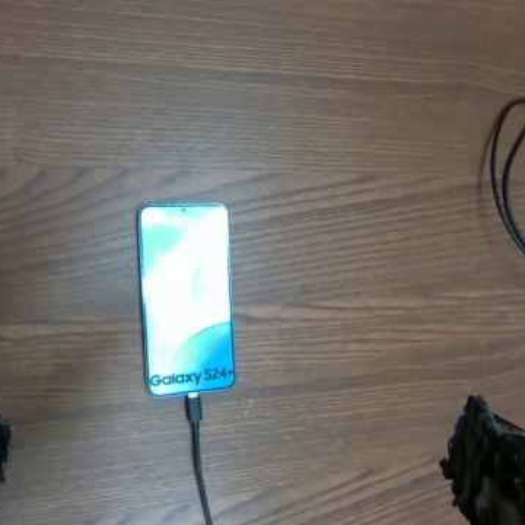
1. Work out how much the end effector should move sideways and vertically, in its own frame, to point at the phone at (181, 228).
Move the gripper 4.6 centimeters to the left and 7.7 centimeters down.
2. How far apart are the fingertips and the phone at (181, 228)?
The phone is 31.3 centimeters away.
